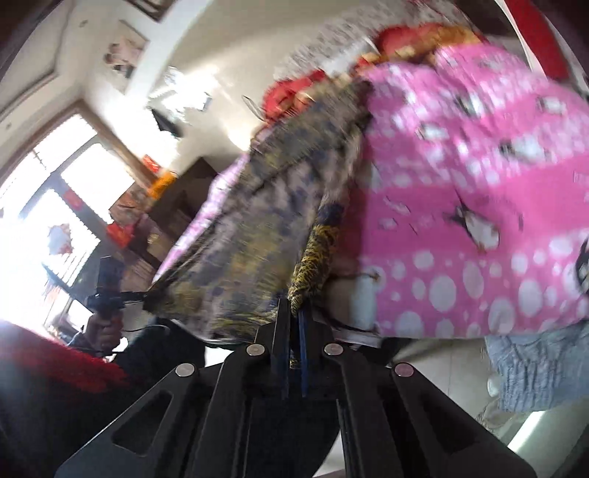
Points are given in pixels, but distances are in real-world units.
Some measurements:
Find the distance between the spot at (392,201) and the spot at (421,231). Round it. Approximately 4cm.
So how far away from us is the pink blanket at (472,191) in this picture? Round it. Approximately 15cm.
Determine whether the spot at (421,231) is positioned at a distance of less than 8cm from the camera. No.
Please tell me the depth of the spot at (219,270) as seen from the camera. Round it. Approximately 31cm.
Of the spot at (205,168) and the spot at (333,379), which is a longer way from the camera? The spot at (205,168).
